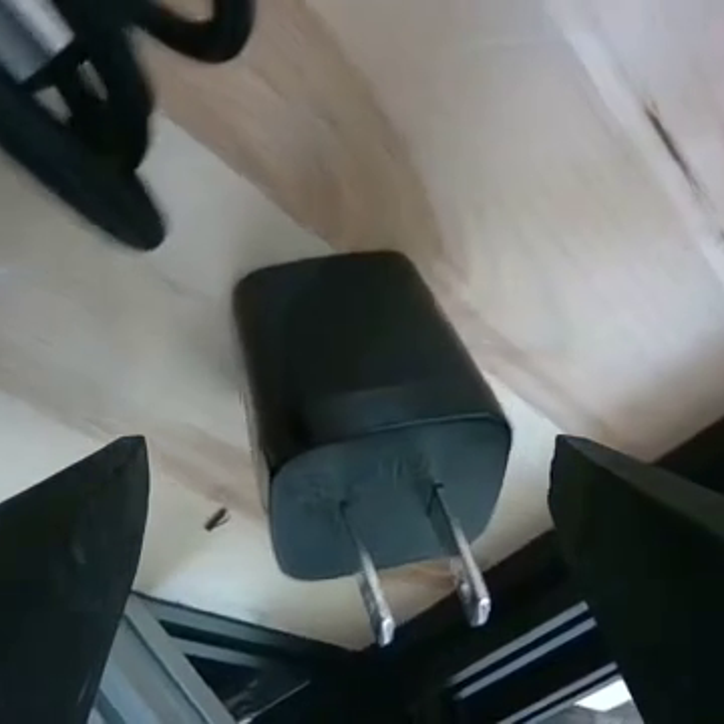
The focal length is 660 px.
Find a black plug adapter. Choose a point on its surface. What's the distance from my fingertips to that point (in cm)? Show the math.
Where the fingertips would meet: at (367, 471), depth: about 10.9 cm
Black plug adapter: at (365, 435), depth: about 8.1 cm
Ahead = object depth - fingertip depth = 8.1 - 10.9 = -2.8 cm
Right of the fingertips: about -0.3 cm
Down from the fingertips: about -0.9 cm
Total distance = sqrt(ahead^2 + right^2 + down^2) = sqrt((-2.8)^2 + (-0.3)^2 + (-0.9)^2) = 3.0 cm
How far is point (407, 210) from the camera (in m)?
0.102
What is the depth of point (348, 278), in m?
0.101
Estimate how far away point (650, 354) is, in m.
0.138
